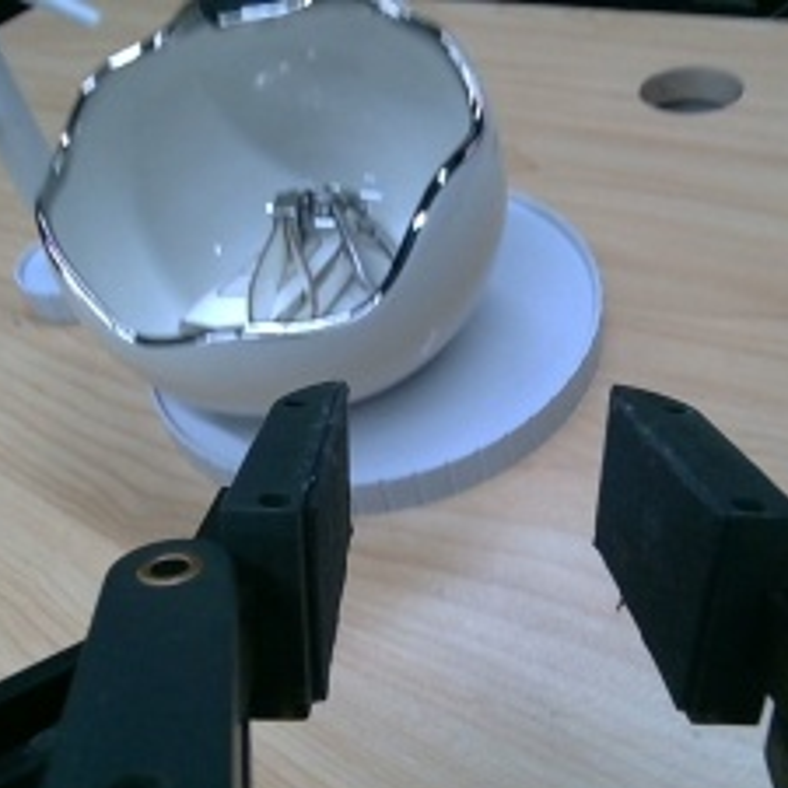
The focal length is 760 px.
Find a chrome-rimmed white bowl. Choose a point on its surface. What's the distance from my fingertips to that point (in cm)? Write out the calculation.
Where the fingertips would meet: pixel (475, 464), depth ≈ 11.2 cm
Chrome-rimmed white bowl: pixel (271, 208), depth ≈ 26.8 cm
Forward = object depth − fingertip depth = 26.8 − 11.2 = 15.6 cm
Right of the fingertips ≈ -5.9 cm
Down from the fingertips ≈ -8.1 cm
Distance = √(forward² + right² + down²) = √(15.6² + (-5.9)² + (-8.1)²) = 18.5 cm
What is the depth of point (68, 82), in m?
0.51
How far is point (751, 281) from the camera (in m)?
0.28
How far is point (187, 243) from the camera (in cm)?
27.4
